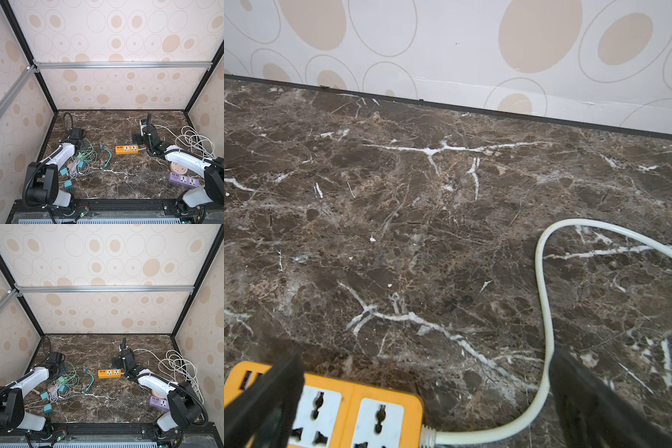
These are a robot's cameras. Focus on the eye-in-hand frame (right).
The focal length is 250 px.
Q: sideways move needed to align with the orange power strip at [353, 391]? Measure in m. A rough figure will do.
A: Close to 0.06 metres to the left.
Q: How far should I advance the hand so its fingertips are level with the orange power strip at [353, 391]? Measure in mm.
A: The orange power strip at [353, 391] is 59 millimetres ahead.
